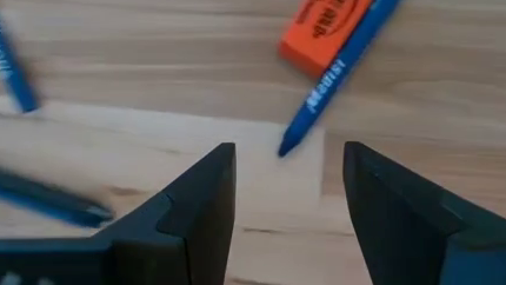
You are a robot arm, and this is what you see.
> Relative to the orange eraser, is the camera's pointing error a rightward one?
No.
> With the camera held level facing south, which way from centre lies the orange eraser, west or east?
West.
